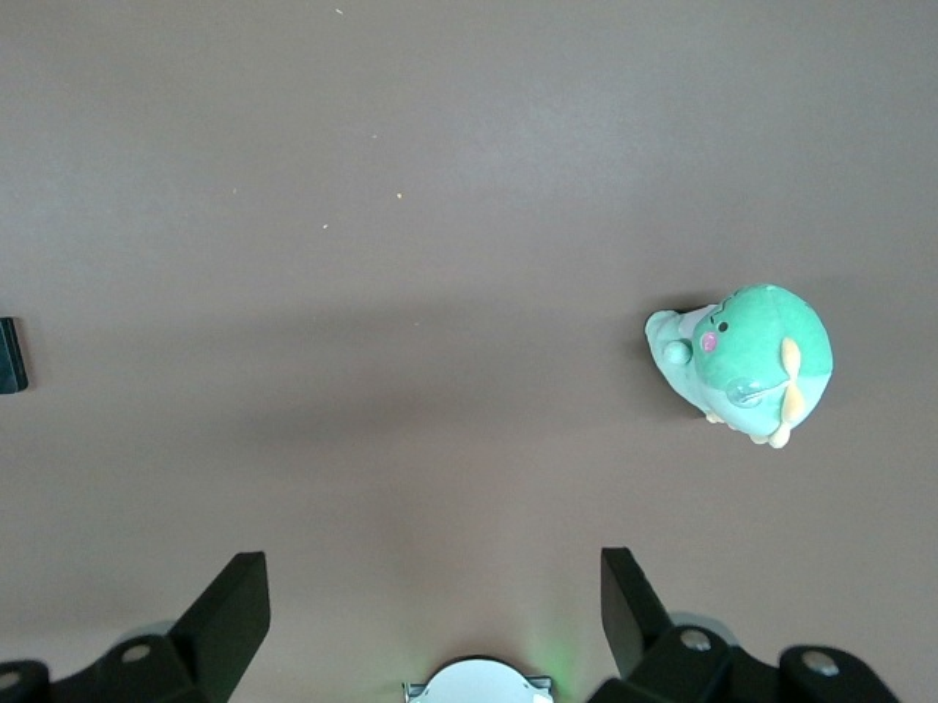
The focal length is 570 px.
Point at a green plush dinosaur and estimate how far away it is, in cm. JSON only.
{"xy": [743, 359], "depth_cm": 43.2}
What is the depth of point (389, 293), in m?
0.596
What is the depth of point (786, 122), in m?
0.545
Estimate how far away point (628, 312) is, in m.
0.594
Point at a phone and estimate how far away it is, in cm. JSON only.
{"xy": [9, 356], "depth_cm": 60.4}
